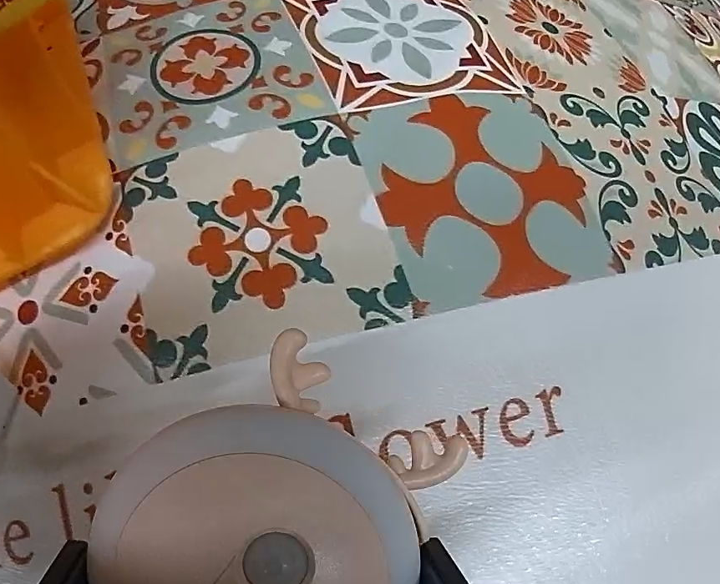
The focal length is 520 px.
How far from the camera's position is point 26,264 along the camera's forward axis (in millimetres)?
158

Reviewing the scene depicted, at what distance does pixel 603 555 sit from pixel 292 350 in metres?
0.134

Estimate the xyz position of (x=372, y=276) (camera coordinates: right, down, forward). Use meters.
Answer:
(0.004, -0.005, 0.182)

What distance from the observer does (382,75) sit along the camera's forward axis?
221 millimetres

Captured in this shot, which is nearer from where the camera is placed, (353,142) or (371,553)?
(371,553)

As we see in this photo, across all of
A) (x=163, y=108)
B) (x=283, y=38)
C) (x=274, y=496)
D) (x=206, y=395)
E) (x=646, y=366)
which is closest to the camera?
(x=274, y=496)

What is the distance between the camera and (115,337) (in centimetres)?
16.6

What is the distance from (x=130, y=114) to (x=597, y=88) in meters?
0.226

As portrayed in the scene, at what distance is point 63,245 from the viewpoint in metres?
0.161

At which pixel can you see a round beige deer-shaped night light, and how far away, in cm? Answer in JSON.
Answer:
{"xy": [245, 582], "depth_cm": 7.8}

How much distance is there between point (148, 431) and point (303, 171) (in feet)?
0.370

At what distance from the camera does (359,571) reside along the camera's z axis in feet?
0.275

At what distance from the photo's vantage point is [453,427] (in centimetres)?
16.6

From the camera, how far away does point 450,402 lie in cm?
16.9

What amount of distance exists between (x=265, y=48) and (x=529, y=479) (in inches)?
8.33

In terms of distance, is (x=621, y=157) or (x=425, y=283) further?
(x=621, y=157)

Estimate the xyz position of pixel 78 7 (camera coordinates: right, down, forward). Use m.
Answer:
(-0.147, -0.179, 0.237)

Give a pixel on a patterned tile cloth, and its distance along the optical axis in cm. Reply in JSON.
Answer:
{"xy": [412, 132], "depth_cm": 20.9}

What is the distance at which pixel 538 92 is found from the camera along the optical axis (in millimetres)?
228

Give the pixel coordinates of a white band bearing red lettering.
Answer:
(495, 424)
